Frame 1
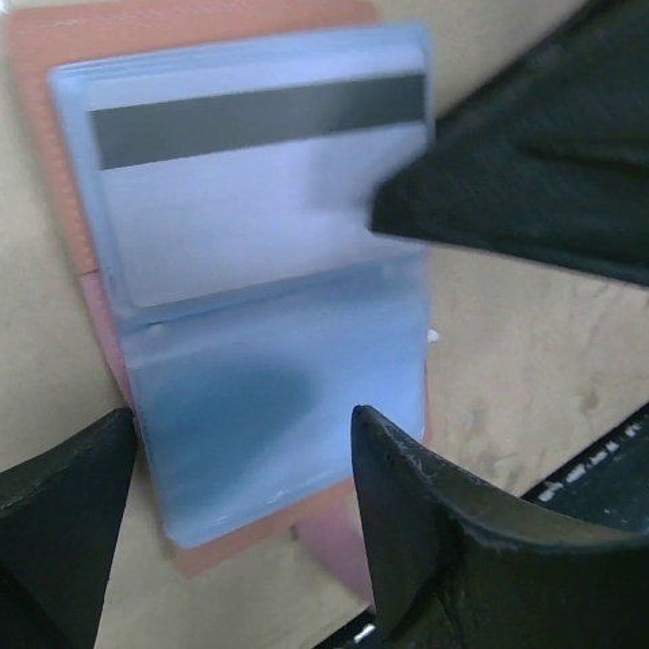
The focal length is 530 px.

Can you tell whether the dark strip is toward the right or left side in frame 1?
left
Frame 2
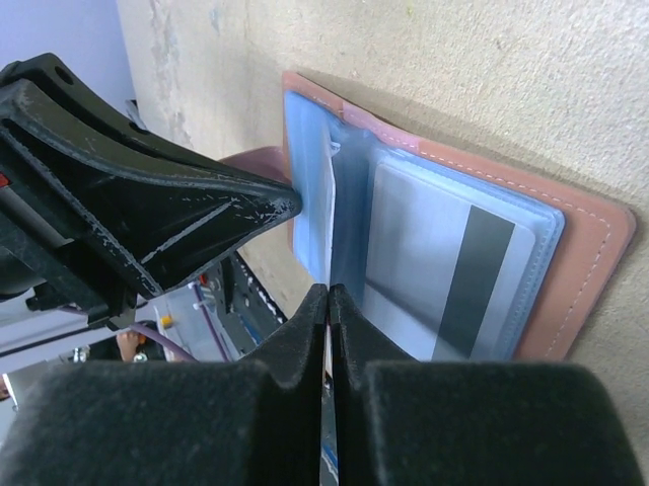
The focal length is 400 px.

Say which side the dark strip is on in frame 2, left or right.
right
